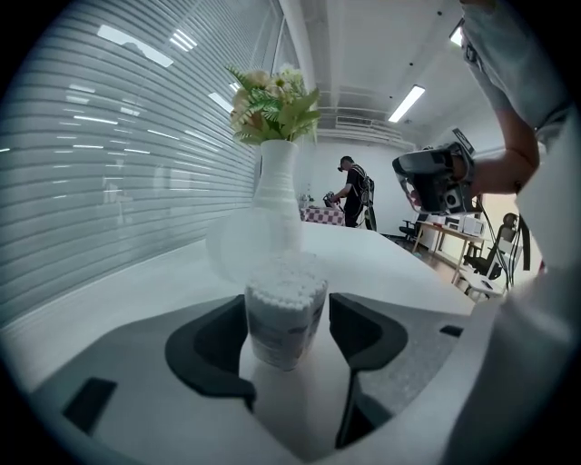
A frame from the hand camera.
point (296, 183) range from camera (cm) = 149
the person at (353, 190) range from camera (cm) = 188
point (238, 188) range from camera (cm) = 50
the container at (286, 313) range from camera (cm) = 6
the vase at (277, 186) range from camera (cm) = 19
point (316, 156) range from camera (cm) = 356
